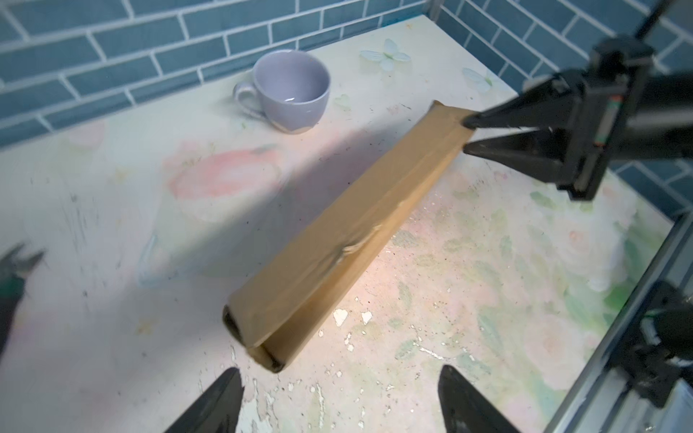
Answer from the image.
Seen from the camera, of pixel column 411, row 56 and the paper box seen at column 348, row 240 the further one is pixel column 411, row 56.
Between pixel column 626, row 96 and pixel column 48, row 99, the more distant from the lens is pixel column 48, row 99.
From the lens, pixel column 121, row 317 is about 28.6 cm away.
